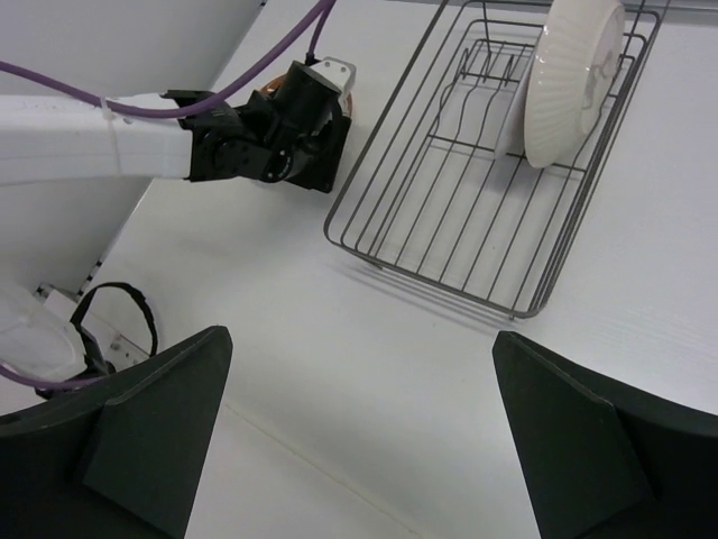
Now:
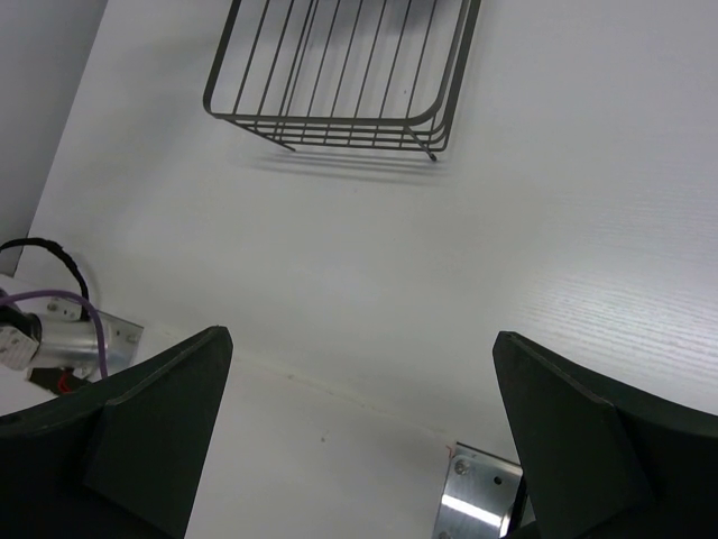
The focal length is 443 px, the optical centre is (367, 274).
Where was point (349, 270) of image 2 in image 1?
[417, 398]
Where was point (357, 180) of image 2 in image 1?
[438, 316]
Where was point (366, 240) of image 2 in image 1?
[437, 375]
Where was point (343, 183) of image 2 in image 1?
[425, 315]
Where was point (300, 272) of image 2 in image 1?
[369, 386]
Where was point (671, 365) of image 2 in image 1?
out of view
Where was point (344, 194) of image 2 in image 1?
[424, 326]
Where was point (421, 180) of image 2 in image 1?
hidden
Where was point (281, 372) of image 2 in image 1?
[334, 475]
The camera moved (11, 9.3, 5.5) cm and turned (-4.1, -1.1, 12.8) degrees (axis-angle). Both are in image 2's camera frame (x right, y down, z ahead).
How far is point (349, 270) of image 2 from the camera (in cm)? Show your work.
Same point in image 1: (417, 398)
Lens distortion: small
With the camera's turn undone = (417, 398) rotated by (4.1, 1.1, -12.8) degrees = (447, 350)
Disparity in x = 447 - 349 = 98 px
Pixels from centre = 447 - 367 = 80 px
Depth = (focal length * move right - pixels from centre * move ahead) / disparity = (443 * 11 - 80 * 5.5) / 98 = (4873 - 440) / 98 = 4433 / 98 = 45.2 cm
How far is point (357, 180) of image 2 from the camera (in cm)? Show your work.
Same point in image 1: (438, 316)
Lens distortion: small
With the camera's turn undone = (438, 316) rotated by (4.1, 1.1, -12.8) degrees = (450, 267)
Disparity in x = 450 - 357 = 93 px
Pixels from centre = 450 - 367 = 83 px
Depth = (focal length * move right - pixels from centre * move ahead) / disparity = (443 * 11 - 83 * 5.5) / 93 = (4873 - 456.5) / 93 = 4416.5 / 93 = 47.5 cm
